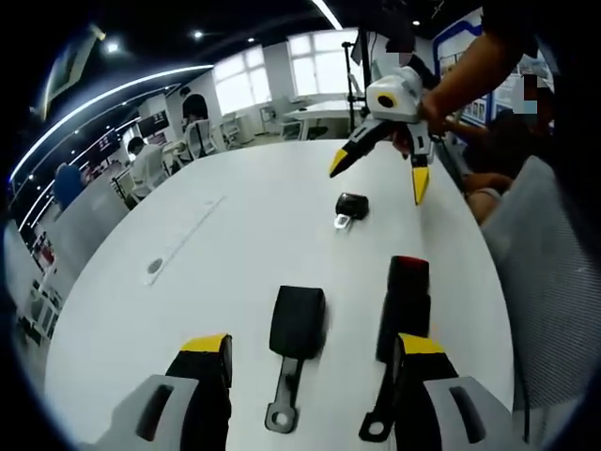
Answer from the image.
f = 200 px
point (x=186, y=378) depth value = 5.5 cm
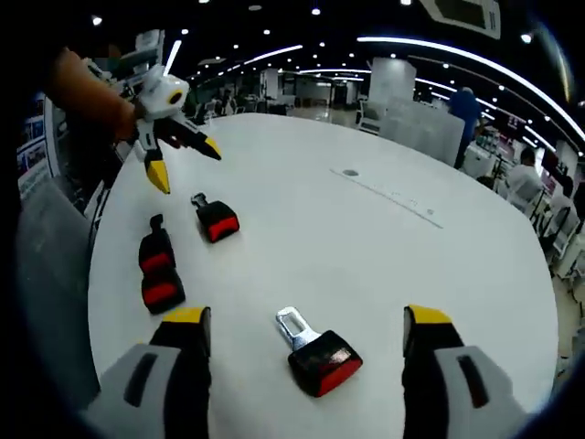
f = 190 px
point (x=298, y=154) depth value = 56.5 cm
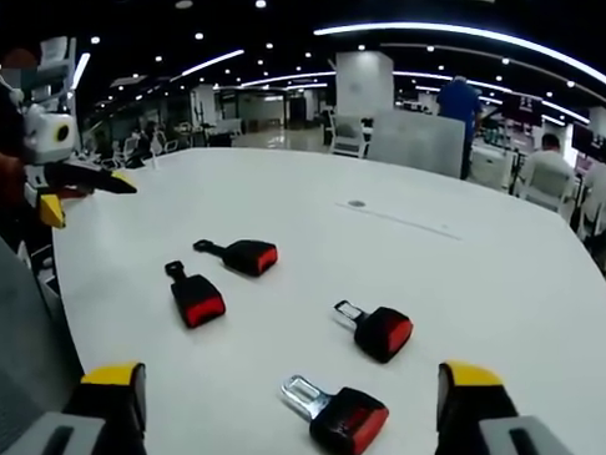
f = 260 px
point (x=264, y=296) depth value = 31.9 cm
